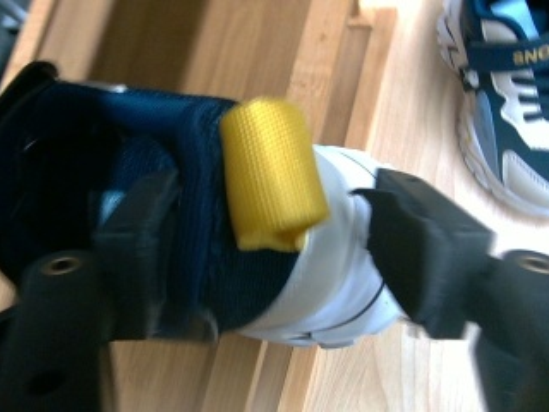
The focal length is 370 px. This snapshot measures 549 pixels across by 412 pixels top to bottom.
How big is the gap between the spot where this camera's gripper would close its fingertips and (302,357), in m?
0.264

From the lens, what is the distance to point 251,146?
0.309 ft

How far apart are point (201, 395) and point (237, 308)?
92 millimetres

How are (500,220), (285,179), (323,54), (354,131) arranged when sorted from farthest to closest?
1. (354,131)
2. (500,220)
3. (323,54)
4. (285,179)

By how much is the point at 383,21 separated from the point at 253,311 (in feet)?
1.192

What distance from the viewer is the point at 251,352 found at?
0.168 meters

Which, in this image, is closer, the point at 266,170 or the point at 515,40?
the point at 266,170

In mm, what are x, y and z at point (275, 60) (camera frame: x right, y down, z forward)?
(0, -77, 197)

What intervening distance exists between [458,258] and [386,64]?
13.43 inches

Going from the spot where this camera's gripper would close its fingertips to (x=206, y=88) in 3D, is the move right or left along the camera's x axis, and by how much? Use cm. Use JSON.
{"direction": "left", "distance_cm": 4.2}

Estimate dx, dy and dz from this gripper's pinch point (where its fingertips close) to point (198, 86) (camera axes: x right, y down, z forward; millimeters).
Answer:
(-48, -72, 104)

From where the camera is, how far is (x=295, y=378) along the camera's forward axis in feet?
1.101

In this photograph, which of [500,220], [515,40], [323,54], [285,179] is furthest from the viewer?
[500,220]

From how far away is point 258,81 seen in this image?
0.199m

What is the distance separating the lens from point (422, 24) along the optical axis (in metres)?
0.371

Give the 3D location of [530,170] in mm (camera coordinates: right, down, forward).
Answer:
(186, -26, 281)

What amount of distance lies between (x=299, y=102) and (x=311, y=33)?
38 millimetres

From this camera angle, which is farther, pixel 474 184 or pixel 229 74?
pixel 474 184

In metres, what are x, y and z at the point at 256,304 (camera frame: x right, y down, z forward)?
(-0.005, 0.028, 0.105)

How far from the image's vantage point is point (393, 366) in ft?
1.048

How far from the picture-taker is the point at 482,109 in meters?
0.295

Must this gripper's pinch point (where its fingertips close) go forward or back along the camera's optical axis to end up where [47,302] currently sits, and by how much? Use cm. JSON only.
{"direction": "back", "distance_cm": 5.1}

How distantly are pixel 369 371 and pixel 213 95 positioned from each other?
26.1cm

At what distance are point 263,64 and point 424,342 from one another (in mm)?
258

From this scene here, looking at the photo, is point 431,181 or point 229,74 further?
point 431,181

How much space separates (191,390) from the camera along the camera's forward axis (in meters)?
0.172

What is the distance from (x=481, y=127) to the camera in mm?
303
